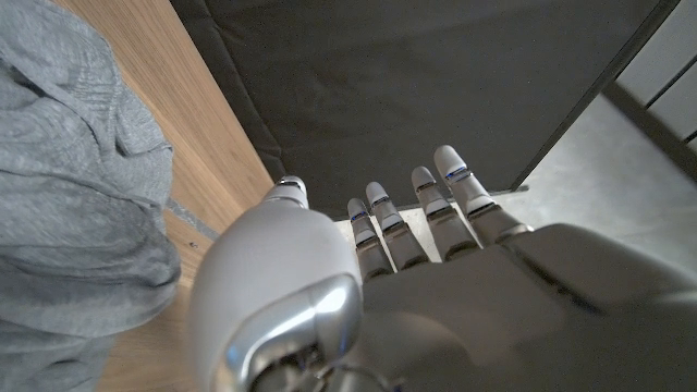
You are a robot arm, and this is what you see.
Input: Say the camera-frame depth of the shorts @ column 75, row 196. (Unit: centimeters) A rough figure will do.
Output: Approx. 19 cm
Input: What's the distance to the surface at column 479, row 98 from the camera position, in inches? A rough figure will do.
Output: Approx. 20 in
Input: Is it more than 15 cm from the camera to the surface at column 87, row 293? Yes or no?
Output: Yes
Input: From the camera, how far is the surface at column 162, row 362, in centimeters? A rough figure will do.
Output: Approx. 27 cm
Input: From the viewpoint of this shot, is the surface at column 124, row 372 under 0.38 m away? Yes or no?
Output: Yes
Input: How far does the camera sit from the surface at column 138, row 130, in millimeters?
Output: Approx. 246 mm
